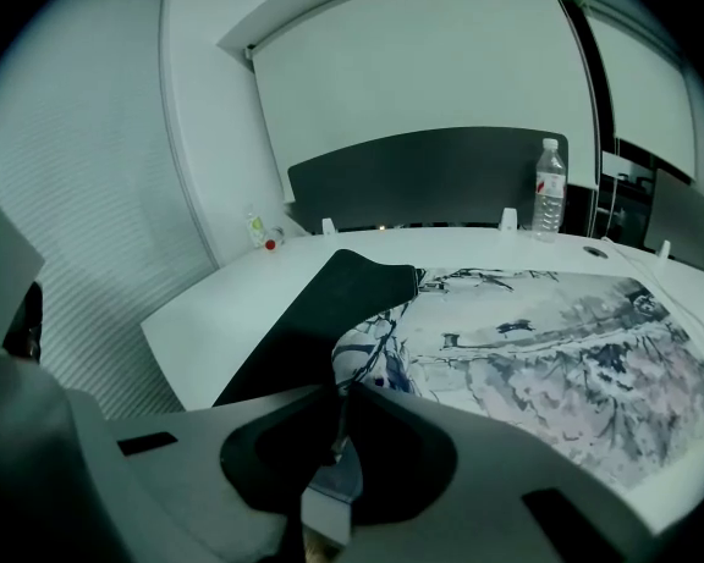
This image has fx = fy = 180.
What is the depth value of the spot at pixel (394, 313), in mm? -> It's 212 millimetres away.
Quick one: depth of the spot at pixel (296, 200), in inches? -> Close to 23.8 inches.
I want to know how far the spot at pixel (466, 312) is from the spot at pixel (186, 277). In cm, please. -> I'd say 76.1 centimetres.
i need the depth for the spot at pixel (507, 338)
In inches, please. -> It's about 5.8 inches away.
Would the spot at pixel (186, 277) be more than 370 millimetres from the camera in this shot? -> yes
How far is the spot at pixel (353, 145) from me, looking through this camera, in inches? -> 17.5 inches or so.
